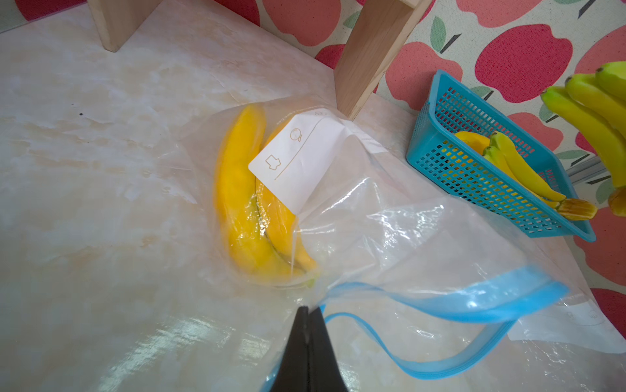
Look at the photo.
How far is the surface at (108, 307) from where the picture was taken? -> Somewhere near 185 millimeters.
Distance of the surface at (268, 343) from camera < 100 millimeters? -> No
The surface at (255, 62): how much farther than the surface at (198, 257)? -> 208 millimeters farther.
Would you say the surface at (195, 155) sits under 100 millimeters away from the camera? -> No
Give me the range from the camera to the surface at (326, 64). -> Roughly 575 millimeters.
Measure how far the surface at (268, 343) and the surface at (90, 264) are from each other. -> Estimated: 175 millimeters.
